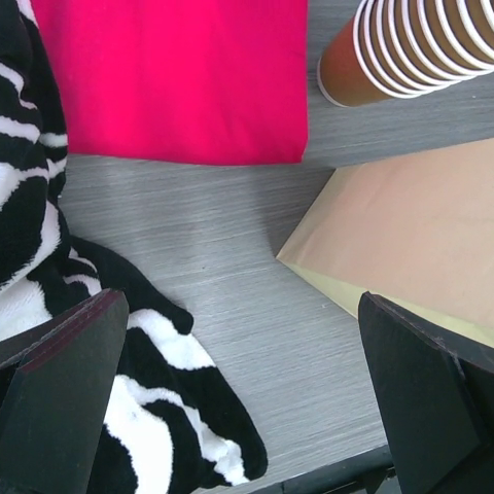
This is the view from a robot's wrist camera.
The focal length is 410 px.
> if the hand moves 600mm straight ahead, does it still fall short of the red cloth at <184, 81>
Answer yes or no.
no
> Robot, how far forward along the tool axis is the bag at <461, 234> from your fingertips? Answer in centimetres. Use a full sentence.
For the fingertips to be even with the bag at <461, 234>, the arm must advance 5cm.
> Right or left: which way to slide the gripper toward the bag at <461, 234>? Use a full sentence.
The side of the gripper that the bag at <461, 234> is on is the right.
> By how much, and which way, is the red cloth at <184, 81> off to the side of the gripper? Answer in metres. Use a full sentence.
Centering the tool tip on the red cloth at <184, 81> calls for a sideways translation of 0.05m left.
